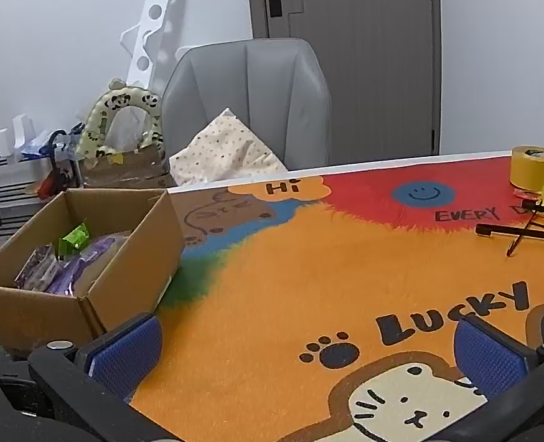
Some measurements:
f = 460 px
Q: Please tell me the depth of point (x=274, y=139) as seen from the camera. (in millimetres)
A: 1291 millimeters
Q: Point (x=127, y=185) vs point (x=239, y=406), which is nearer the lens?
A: Point (x=239, y=406)
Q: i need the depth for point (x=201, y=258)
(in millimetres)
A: 582 millimeters
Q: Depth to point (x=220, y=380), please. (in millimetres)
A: 400 millimeters
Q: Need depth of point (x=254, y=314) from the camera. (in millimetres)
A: 478 millimeters
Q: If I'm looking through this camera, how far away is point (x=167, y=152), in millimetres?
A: 1251 millimeters
